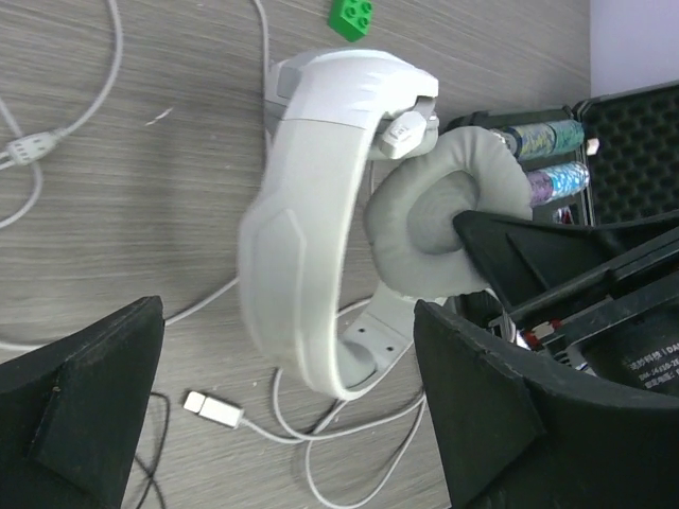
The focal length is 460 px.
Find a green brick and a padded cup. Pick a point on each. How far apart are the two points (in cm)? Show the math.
Green brick: pixel (355, 25), depth ~ 40.9 cm
Padded cup: pixel (468, 177), depth ~ 28.4 cm
Offset across the image ~ 16.7 cm
Depth offset = 40.9 - 28.4 = 12.5 cm
Distance = sqrt(offset across the image**2 + depth offset**2) = sqrt(16.7**2 + 12.5**2) = 20.9 cm
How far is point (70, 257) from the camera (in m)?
0.29
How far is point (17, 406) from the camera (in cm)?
7.2
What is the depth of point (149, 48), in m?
0.32
